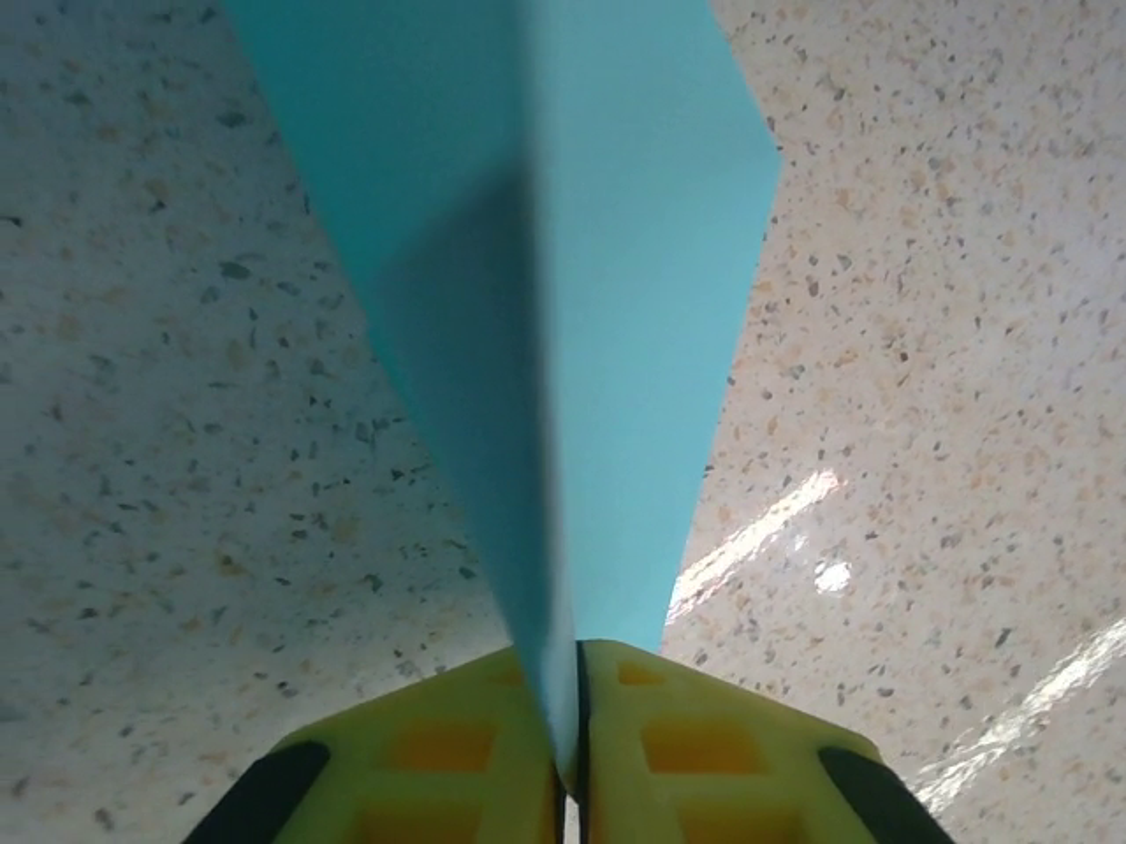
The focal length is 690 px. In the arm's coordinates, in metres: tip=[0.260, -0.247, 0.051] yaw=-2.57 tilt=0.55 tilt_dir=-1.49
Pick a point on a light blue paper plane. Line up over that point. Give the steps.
Light blue paper plane: pixel (467, 185)
Going straight down, the gripper lands at: (514, 597)
Gap right in the picture ~ -0.012 m
Gap up in the picture ~ 0.072 m
Picture right, in the arm's axes = (cos(yaw), sin(yaw)) = (cos(-2.57), sin(-2.57)) = (-0.841, -0.541)
Picture up, in the arm's axes = (-sin(yaw), cos(yaw)) = (0.541, -0.841)
Move = gap right * picture right + gap up * picture up = -0.012 * (-0.841, -0.541) + 0.072 * (0.541, -0.841) = (0.049, -0.054) m
Target = tip + move = (0.260, -0.247) + (0.049, -0.054) = (0.309, -0.301) m
Distance to move = sqrt(0.049**2 + (-0.054)**2) = 0.073 m
Lined up already (within 0.02 m)? 0.073 >= 0.02, so no
